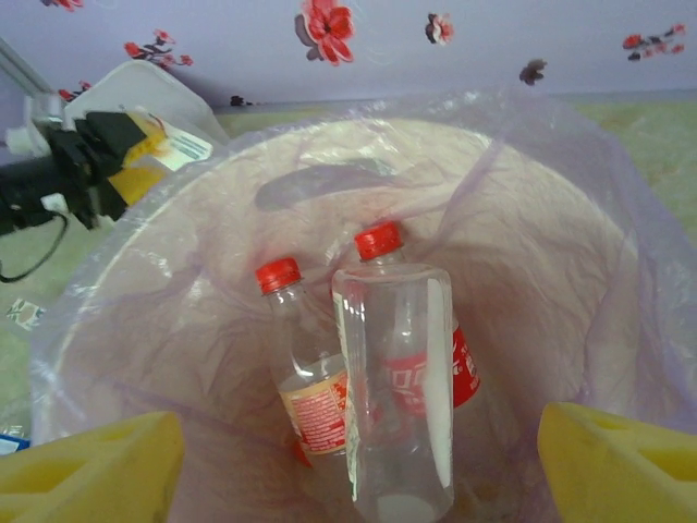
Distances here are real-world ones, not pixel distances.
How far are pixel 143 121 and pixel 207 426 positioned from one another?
1.012 feet

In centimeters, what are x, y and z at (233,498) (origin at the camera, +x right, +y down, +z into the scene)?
(-8.2, 16.4, 29.2)

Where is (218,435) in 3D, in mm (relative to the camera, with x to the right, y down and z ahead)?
(-96, 124, 303)

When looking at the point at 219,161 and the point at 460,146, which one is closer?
the point at 460,146

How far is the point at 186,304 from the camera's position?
0.268m

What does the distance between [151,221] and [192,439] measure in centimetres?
14.6

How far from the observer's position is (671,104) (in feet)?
1.776

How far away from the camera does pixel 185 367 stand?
10.92 inches

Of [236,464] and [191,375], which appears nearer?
[191,375]

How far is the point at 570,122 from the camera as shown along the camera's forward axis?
0.176 meters

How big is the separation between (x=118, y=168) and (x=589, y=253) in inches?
15.35

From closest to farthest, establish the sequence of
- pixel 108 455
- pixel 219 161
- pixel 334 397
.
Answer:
pixel 108 455 → pixel 219 161 → pixel 334 397

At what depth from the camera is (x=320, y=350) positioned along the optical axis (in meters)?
0.287

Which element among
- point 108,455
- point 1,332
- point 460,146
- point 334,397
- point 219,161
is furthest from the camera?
point 1,332

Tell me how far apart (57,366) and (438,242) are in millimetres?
218

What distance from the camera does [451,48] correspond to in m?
0.583

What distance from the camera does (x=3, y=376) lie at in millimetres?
568

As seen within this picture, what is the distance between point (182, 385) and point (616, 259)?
0.835 ft

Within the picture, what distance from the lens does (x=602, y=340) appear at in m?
0.184

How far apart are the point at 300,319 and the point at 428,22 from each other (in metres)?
0.464

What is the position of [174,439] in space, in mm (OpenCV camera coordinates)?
(-37, 37, 89)

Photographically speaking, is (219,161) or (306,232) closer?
(219,161)

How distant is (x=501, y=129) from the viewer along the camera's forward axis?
0.193 meters
